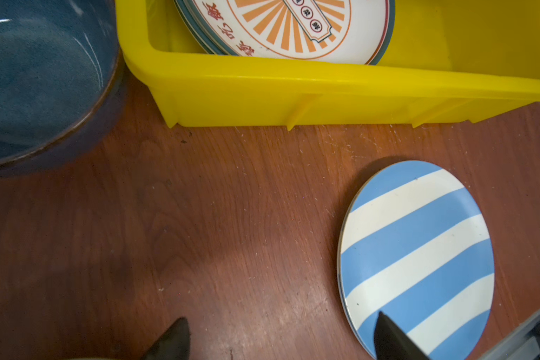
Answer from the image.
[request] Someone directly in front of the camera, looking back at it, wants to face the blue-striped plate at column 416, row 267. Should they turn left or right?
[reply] left
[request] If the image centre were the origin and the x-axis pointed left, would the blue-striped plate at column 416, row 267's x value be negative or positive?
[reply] negative
